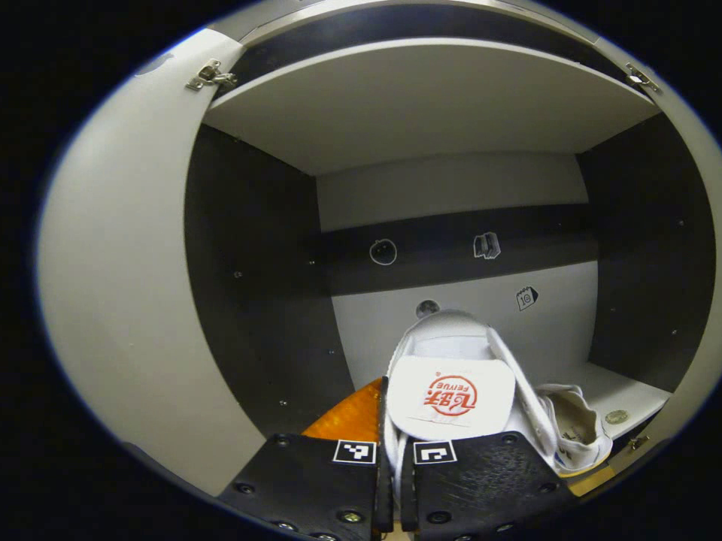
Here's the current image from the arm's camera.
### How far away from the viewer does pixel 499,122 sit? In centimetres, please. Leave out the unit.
21.5

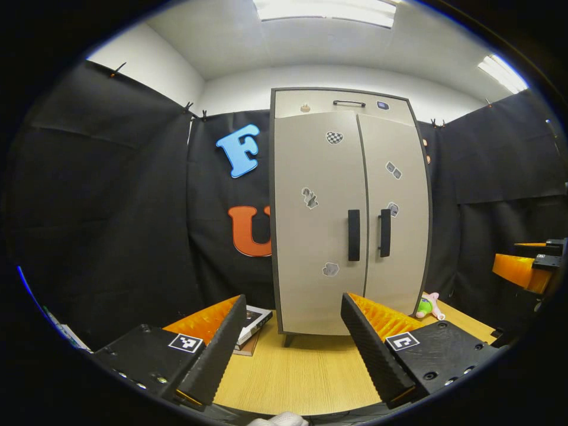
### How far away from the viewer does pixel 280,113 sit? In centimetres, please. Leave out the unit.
52.7

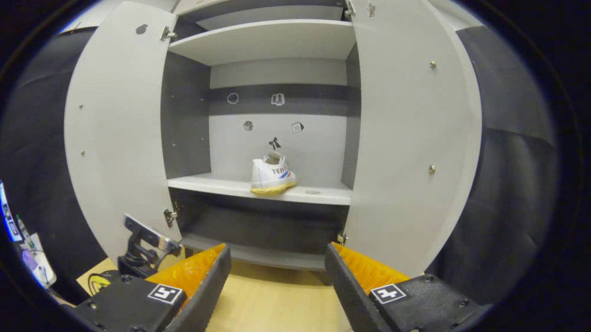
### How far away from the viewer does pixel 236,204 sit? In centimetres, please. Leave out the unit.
69.2

